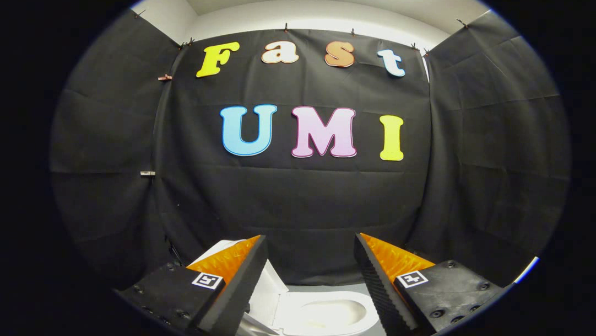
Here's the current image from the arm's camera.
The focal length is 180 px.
depth of the surface at (333, 132): 97cm
the surface at (233, 107) depth (from camera): 98cm
the surface at (204, 156) distance from viewpoint: 97cm
viewer distance to the surface at (326, 206): 96cm
range the surface at (333, 132) to the surface at (356, 136): 14cm
